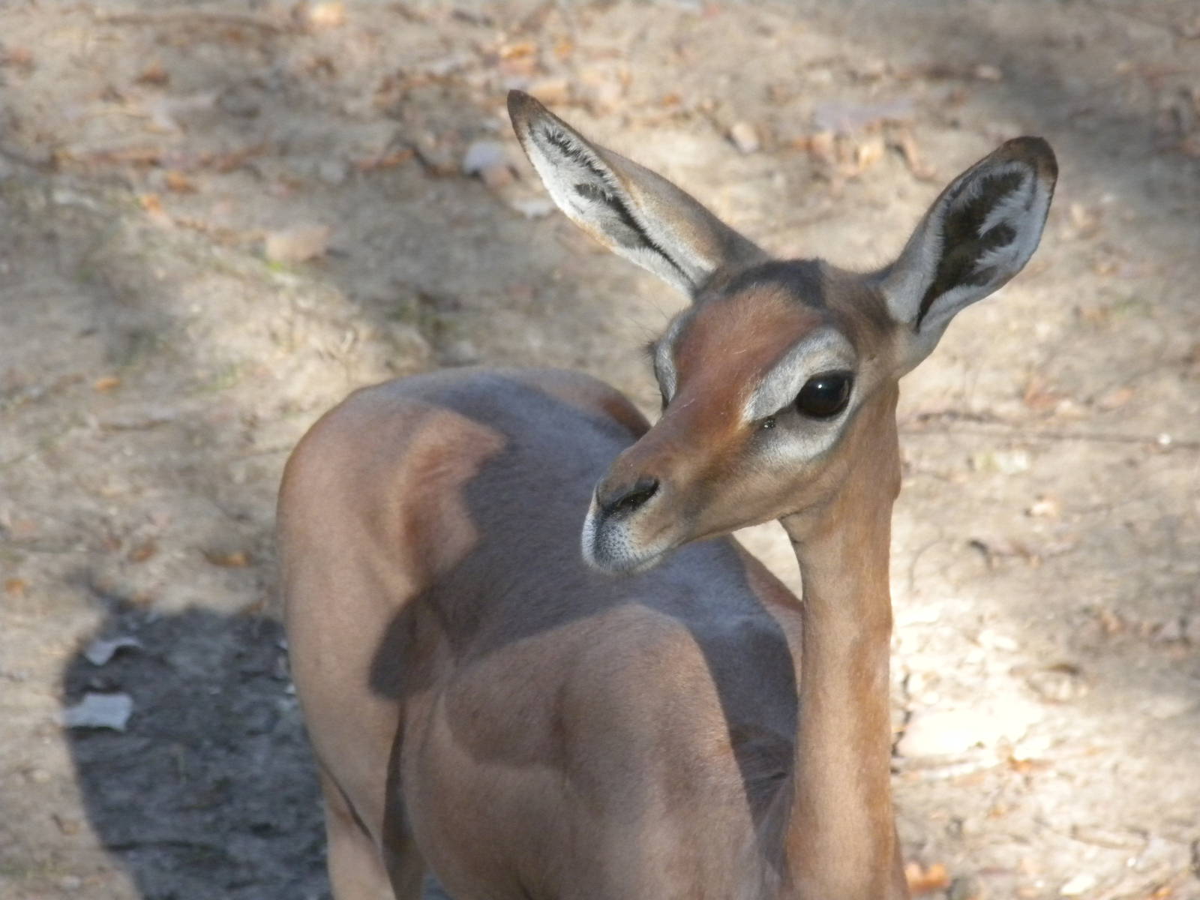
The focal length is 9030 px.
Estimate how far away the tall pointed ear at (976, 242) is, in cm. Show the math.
Edge pixels: (892, 319), (1055, 156)
Physical size ≈ 13.8 cm
Size in the image = √((1055 − 892)² + (319 − 156)²) = 231 px
Distance from the camera = focal length × physical size / size in the image = 9030 × 13.8 / 231 = 539.5 cm
